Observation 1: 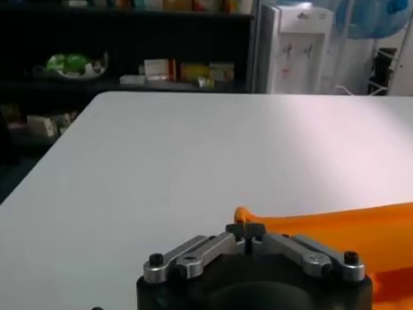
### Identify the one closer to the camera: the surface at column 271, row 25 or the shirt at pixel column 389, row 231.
shirt at pixel column 389, row 231

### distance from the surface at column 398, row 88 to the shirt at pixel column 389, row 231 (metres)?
2.15

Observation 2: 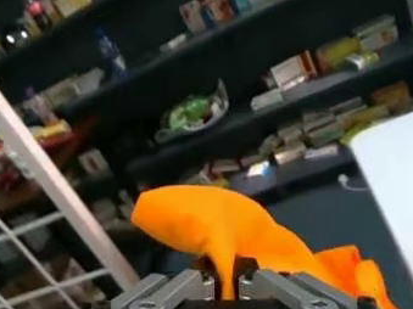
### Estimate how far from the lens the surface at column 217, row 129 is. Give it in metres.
1.74

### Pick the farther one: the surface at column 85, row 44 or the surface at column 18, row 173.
surface at column 85, row 44

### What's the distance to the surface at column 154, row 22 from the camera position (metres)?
1.81

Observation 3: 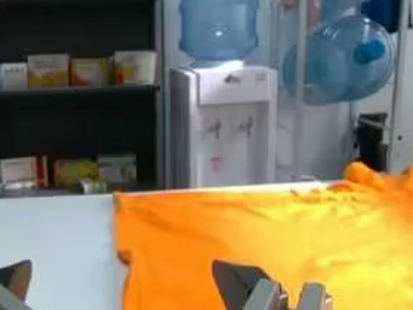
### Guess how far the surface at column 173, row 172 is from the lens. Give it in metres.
1.83

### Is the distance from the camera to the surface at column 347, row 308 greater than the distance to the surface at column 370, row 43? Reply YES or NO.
NO

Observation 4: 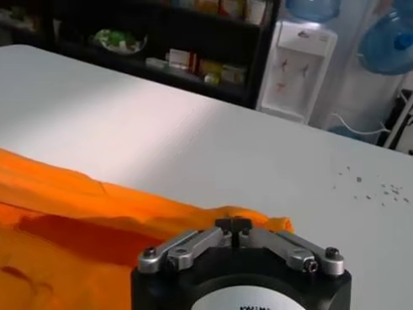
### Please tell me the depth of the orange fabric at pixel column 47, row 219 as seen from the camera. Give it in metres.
0.29

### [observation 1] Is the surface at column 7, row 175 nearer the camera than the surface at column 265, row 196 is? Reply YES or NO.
NO

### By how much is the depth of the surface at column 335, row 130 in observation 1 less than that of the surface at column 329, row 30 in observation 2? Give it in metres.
1.26

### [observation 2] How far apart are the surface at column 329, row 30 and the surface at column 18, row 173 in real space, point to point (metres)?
1.37

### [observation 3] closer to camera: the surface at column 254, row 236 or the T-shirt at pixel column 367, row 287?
T-shirt at pixel column 367, row 287

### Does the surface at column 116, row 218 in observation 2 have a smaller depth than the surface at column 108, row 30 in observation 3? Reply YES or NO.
NO

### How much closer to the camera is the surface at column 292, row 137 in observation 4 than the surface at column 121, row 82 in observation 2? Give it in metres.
1.16

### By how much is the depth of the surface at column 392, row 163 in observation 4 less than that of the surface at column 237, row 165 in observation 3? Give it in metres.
1.24

